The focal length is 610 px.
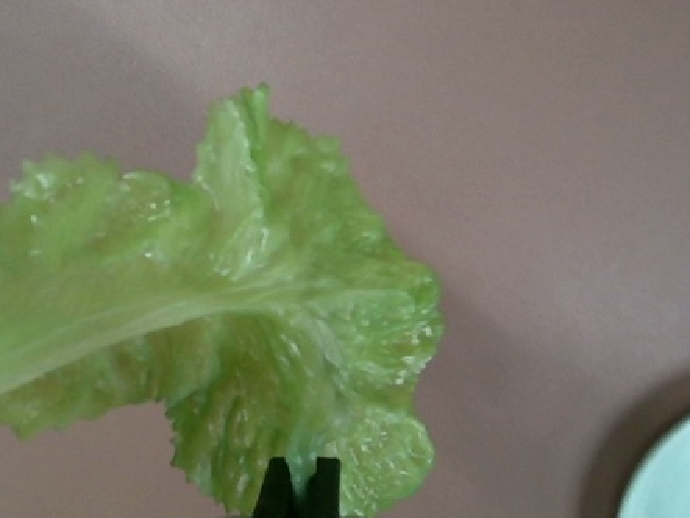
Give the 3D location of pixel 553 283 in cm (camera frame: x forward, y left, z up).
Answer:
(35.8, -12.3, -1.4)

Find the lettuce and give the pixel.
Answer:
(228, 328)

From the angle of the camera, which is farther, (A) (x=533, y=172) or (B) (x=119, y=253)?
(A) (x=533, y=172)

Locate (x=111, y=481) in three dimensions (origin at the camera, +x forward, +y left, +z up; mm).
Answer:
(380, 150, -143)

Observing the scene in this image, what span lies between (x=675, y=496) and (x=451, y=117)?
0.267 m

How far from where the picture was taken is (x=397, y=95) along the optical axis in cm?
34.5

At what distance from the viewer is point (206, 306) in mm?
147

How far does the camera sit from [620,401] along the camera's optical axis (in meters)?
0.367

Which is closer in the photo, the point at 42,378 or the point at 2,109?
the point at 42,378

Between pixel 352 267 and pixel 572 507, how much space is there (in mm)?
301

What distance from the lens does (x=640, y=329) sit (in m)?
0.361

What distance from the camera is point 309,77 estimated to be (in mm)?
344

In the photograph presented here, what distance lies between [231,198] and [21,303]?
0.054 meters

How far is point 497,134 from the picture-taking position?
1.138 feet

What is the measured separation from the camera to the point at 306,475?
15.5 centimetres

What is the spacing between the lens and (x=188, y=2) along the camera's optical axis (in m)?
0.340

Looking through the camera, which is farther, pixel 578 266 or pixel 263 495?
pixel 578 266
